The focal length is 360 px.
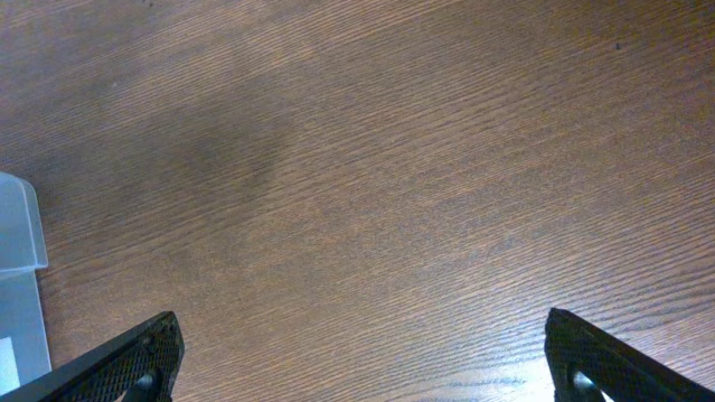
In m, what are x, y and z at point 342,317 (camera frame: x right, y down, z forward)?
(-0.010, 0.080, 0.251)

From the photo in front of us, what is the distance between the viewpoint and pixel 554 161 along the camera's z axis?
262 mm

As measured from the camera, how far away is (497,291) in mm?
250

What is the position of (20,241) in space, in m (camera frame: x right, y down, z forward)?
(-0.243, 0.029, 0.258)

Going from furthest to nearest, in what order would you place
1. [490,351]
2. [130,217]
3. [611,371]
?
[130,217] > [490,351] > [611,371]

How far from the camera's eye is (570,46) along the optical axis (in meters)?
0.276

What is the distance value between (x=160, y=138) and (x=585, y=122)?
1.049 ft

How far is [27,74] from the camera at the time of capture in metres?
0.288

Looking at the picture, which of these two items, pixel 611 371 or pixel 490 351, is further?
pixel 490 351

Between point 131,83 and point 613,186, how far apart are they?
373mm

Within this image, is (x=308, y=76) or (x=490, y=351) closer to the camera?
(x=490, y=351)

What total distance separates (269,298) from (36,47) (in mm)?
281

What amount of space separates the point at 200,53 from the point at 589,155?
0.306 m

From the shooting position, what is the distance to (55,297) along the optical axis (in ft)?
0.853

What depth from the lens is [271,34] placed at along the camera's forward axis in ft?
0.939

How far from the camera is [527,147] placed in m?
0.265

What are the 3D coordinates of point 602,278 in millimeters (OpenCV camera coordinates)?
(169, 53, 249)

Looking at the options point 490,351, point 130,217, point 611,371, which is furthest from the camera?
point 130,217

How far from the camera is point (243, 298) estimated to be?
25.6cm

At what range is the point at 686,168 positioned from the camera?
0.848ft

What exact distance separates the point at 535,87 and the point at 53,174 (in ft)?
1.225

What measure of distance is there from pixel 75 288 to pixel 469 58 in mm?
339
